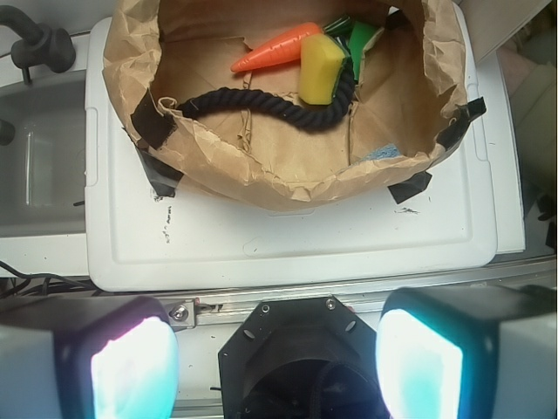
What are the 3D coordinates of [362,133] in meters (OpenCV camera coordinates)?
(0.096, -0.080, 0.283)

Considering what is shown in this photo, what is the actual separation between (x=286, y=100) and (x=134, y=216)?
0.615 feet

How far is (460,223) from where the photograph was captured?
0.275 meters

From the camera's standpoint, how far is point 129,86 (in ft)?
0.569

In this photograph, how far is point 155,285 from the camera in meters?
0.278

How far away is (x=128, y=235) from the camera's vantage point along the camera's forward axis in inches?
11.10

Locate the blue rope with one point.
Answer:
(261,99)

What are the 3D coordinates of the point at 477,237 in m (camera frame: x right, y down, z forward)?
(0.211, 0.024, 0.273)

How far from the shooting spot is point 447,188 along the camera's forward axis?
0.912 feet

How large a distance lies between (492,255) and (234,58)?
1.076ft

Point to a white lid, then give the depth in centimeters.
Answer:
(288, 244), 27.7 centimeters

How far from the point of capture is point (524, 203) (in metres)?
0.280

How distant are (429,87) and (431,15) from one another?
0.048 m

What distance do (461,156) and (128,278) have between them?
355mm

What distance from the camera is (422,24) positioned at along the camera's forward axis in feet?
0.621

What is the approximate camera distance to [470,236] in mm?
274
